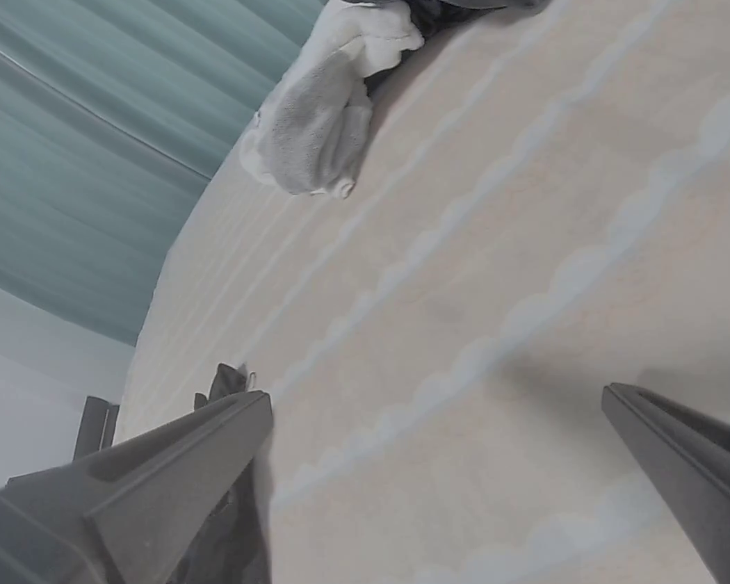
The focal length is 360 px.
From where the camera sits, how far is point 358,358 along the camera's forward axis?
21.7cm

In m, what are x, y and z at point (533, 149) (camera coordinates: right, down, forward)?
(0.083, -0.069, 0.156)

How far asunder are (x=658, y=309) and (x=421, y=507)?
12.3cm

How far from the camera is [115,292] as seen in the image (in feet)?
7.078

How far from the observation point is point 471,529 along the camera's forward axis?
0.413 feet

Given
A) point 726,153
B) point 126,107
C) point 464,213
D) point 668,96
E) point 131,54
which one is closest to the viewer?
point 726,153

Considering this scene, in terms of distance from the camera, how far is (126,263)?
2018 mm

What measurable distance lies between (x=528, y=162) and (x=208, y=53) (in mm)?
1617

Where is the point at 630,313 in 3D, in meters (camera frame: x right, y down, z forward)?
(0.087, 0.011, 0.102)

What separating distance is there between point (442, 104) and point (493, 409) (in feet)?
0.685

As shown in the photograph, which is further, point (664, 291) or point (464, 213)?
point (464, 213)

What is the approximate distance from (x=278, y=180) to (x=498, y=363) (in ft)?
0.808

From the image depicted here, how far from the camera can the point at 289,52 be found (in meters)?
1.305

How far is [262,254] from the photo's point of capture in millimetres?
433

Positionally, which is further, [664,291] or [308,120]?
[308,120]

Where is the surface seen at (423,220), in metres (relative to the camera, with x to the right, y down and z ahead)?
(0.035, -0.042, 0.209)

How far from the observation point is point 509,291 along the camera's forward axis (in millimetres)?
146

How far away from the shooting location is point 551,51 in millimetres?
161

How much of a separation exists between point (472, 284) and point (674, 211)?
9.2 cm

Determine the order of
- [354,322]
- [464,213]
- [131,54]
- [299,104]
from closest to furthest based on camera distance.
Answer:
[464,213] → [354,322] → [299,104] → [131,54]

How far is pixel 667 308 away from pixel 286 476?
0.240 metres

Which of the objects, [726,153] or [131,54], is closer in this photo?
[726,153]

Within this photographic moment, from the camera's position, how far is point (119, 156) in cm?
153.1
